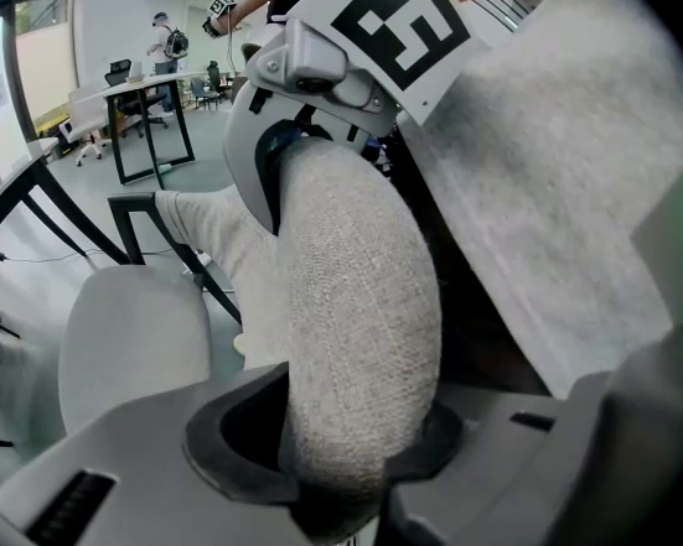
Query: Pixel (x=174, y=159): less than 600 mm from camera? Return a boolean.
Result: False
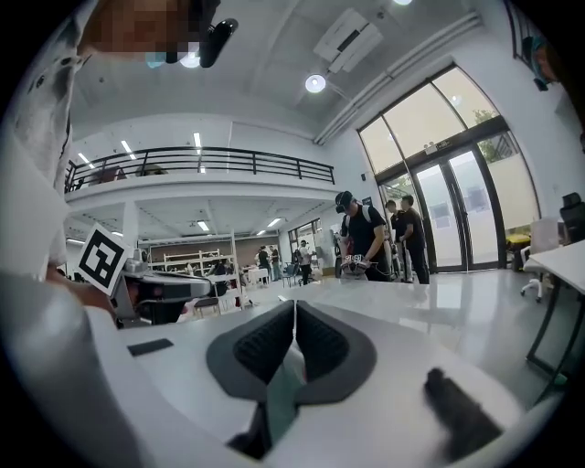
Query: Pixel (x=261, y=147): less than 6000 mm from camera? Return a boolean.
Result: True
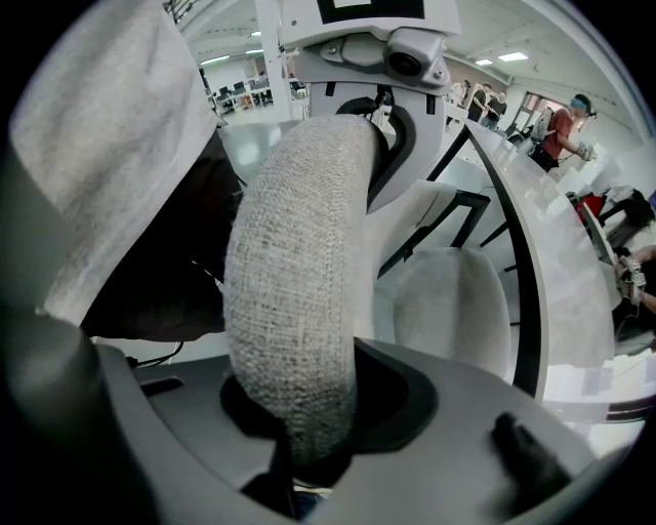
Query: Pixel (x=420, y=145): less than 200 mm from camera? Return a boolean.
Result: True
